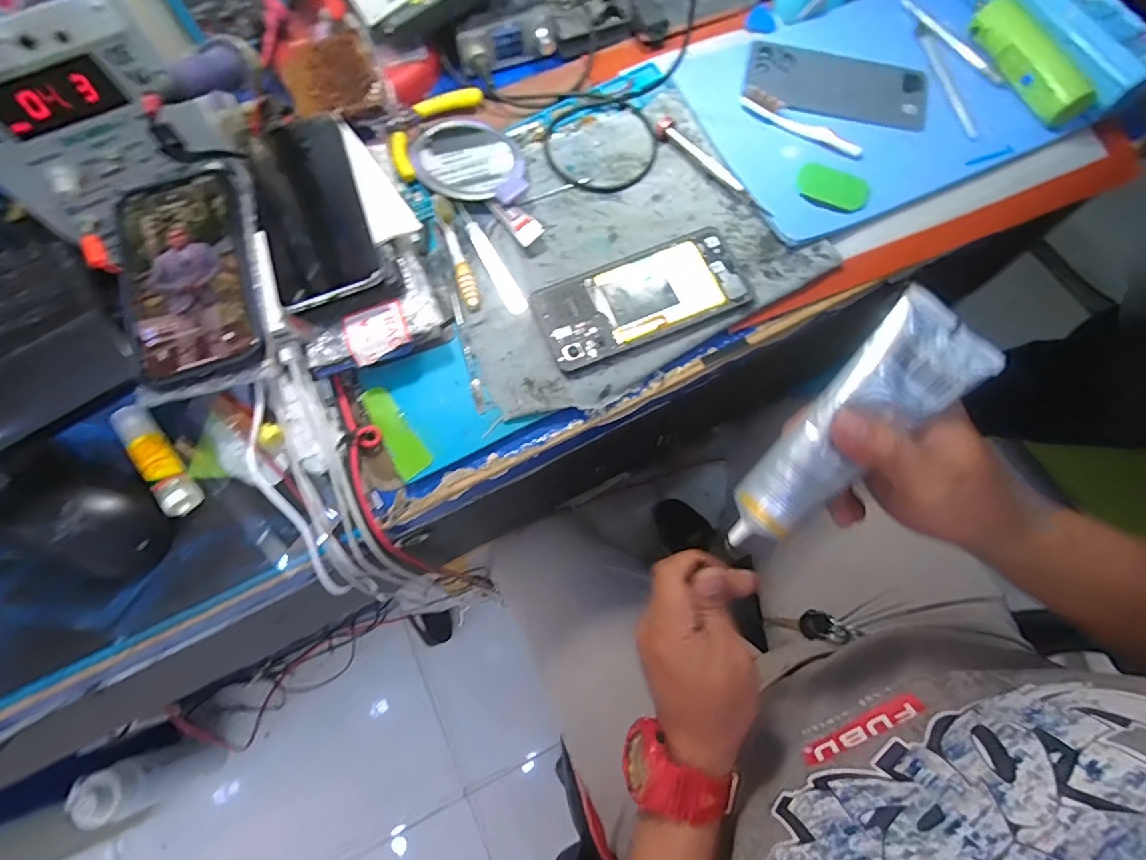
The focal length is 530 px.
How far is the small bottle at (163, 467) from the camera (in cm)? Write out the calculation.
Edges: (120, 408), (190, 512)
Physical size across the view ≈ 8.6 cm
Size in pixels = √((190 − 120)² + (512 − 408)²) = 125 px
Depth = focal length × physical size / size in pixels = 530 × 8.6 / 125 = 36.5 cm
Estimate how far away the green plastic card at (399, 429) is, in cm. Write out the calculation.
Edges: (366, 390), (421, 473)
Physical size across the view ≈ 7.1 cm
Size in pixels = √((421 − 366)² + (473 − 390)²) = 100 px
Depth = focal length × physical size / size in pixels = 530 × 7.1 / 100 = 37.6 cm
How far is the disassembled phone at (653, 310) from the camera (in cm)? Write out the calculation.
Edges: (544, 336), (734, 261)
Physical size across the view ≈ 15.5 cm
Size in pixels = √((734 − 544)² + (336 − 261)²) = 204 px
Depth = focal length × physical size / size in pixels = 530 × 15.5 / 204 = 40.3 cm
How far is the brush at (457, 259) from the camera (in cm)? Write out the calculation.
Edges: (440, 196), (474, 312)
Physical size across the view ≈ 9.4 cm
Size in pixels = √((474 − 440)² + (312 − 196)²) = 121 px
Depth = focal length × physical size / size in pixels = 530 × 9.4 / 121 = 41.2 cm
